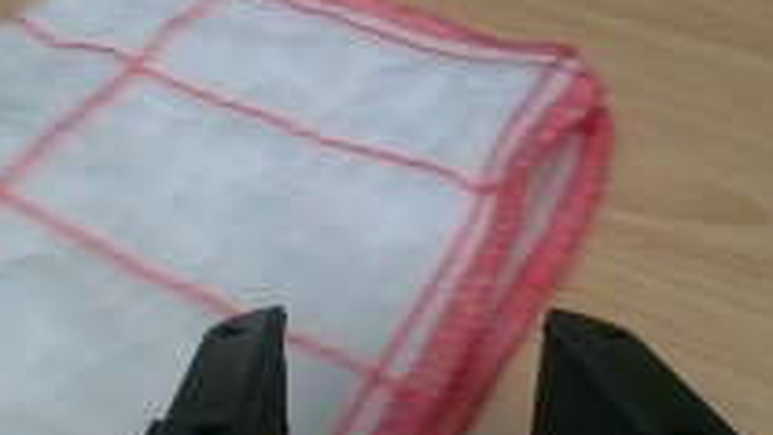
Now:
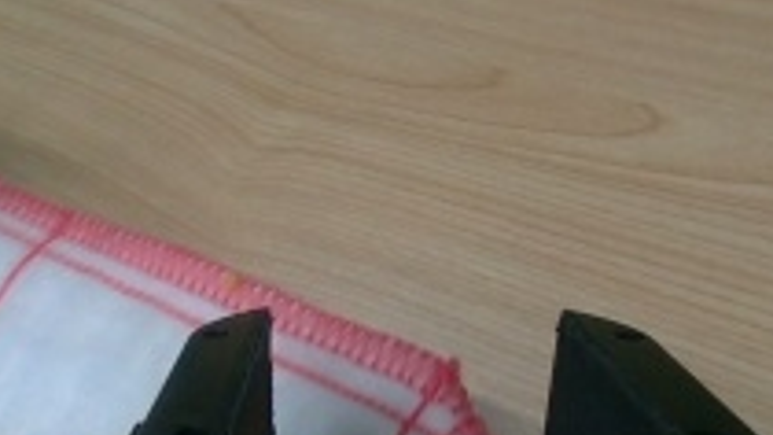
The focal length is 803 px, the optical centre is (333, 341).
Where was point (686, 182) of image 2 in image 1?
[556, 201]
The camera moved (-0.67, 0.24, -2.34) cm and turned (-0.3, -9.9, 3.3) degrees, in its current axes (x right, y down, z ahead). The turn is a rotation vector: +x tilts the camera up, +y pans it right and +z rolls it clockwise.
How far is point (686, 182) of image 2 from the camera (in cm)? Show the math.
Match in image 1: (556, 201)
Lens distortion: small
Corrected for the turn = (556, 201) rotated by (0.3, 9.9, -3.3) degrees = (705, 170)
Parallax in x = 705 - 686 = 19 px
Pixels from centre = 705 - 333 = 372 px
Depth = (focal length * move right - pixels from centre * move ahead) / parallax = (803 * (-0.67) - 372 * (-2.34)) / 19 = (-538.01 - (-870.48)) / 19 = 332.47 / 19 = 17.5 cm
